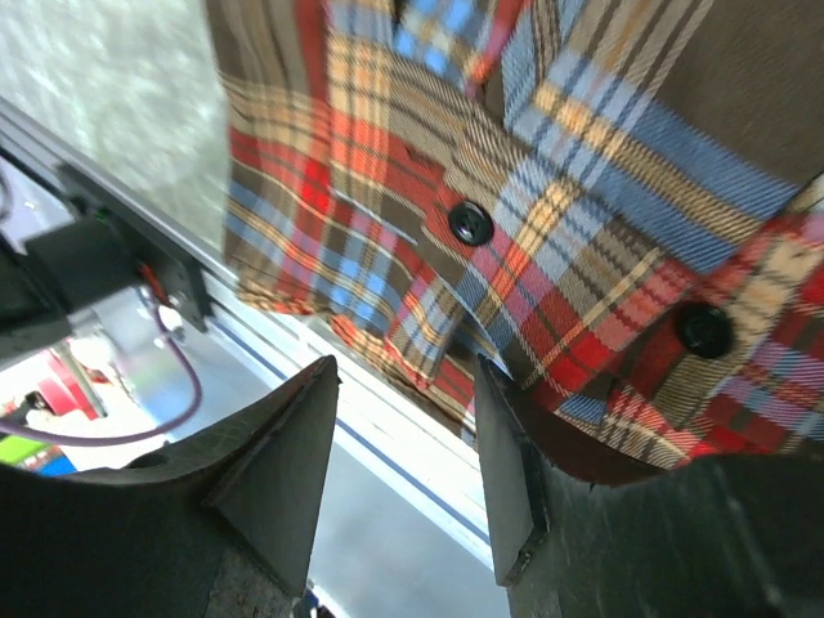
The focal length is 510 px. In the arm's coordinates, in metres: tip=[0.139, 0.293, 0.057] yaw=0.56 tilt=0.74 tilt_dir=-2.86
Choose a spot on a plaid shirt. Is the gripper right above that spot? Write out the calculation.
Plaid shirt: pixel (641, 177)
Where the gripper would land: (463, 321)
Offset right in the image ≈ 0.043 m
Offset up in the image ≈ 0.065 m
Image right, in the arm's axes = (cos(yaw), sin(yaw)) = (cos(0.56), sin(0.56)) = (0.847, 0.531)
Image up, in the arm's axes = (-sin(yaw), cos(yaw)) = (-0.531, 0.847)
Move = offset right × image right + offset up × image up = 0.043 × (0.847, 0.531) + 0.065 × (-0.531, 0.847) = (0.002, 0.078) m
New position = tip + move = (0.139, 0.293) + (0.002, 0.078) = (0.141, 0.371) m
Length of the move = √(0.002² + 0.078²) = 0.078 m
Lined up (within 0.02 m)? 0.078 ≥ 0.02, so no
